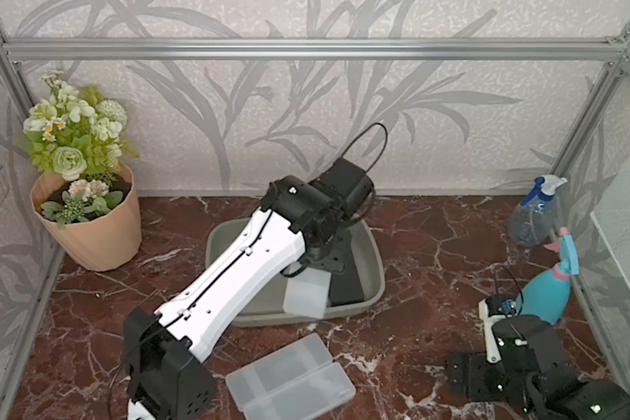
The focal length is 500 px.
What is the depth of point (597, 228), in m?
0.892
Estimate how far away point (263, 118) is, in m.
1.115
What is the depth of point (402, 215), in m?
1.194
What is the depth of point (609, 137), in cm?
105.6
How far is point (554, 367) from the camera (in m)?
0.569
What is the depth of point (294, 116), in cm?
111.4
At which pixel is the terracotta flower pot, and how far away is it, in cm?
(111, 237), 95.9 cm
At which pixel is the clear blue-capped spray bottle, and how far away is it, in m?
(530, 224), 1.164 m
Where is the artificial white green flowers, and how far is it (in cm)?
(75, 139), 92.4 cm
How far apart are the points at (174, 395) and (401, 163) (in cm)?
87.2
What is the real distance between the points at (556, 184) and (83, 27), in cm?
98.8
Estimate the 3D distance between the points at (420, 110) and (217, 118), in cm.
45.0
